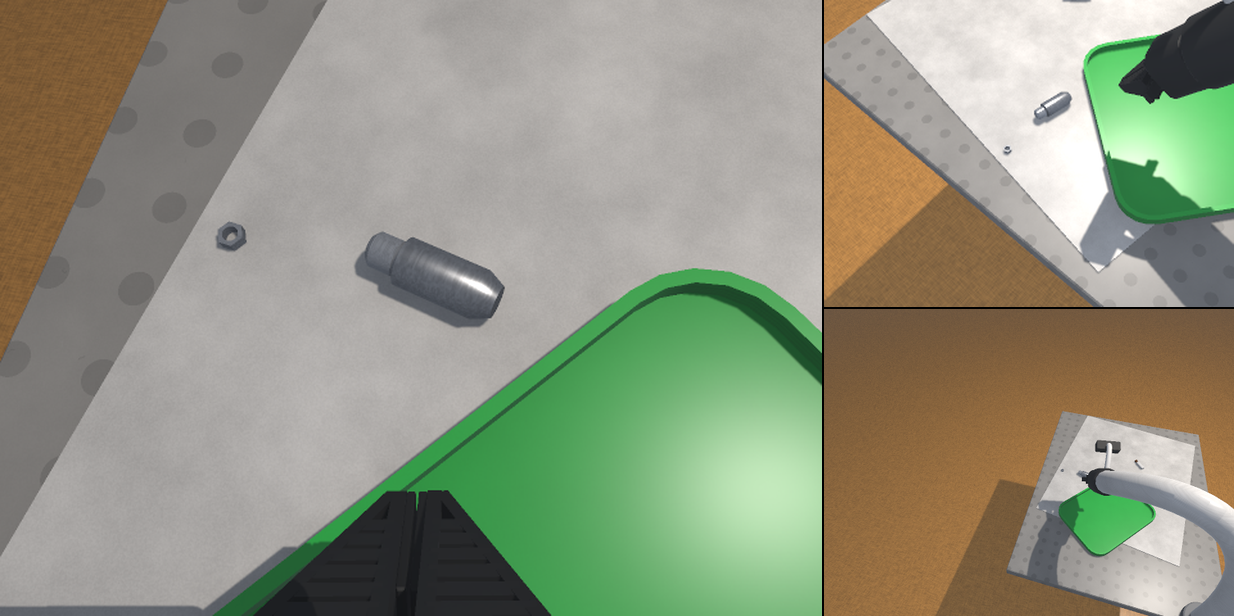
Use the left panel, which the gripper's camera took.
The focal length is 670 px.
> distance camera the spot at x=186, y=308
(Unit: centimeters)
26.6 cm or so.
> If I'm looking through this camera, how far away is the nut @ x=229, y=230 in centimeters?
I'd estimate 27.3 cm.
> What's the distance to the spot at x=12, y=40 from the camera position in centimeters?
About 130.7 cm.
